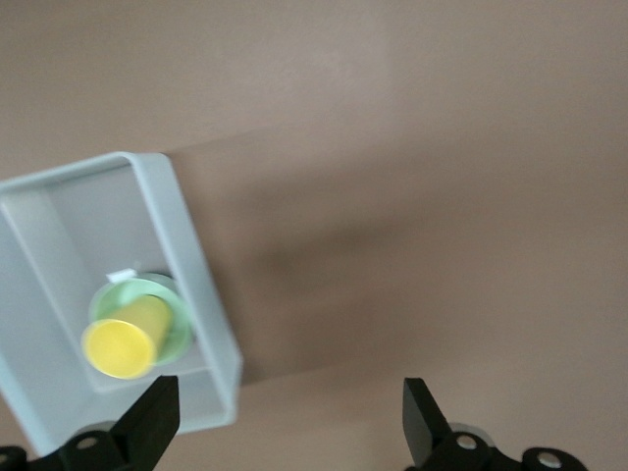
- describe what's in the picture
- A pale blue-grey plastic bin holding a yellow cup and a light green round item sits on a plain tan surface, with two black gripper fingers at the bottom edge.
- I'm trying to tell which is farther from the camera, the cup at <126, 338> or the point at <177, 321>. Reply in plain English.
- Of the cup at <126, 338> and the point at <177, 321>, the one with the larger depth is the point at <177, 321>.
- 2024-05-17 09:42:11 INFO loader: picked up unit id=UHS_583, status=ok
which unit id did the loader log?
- The loader logged unit id UHS_583.
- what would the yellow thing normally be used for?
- holding drinks
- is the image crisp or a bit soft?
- a bit soft and blurry
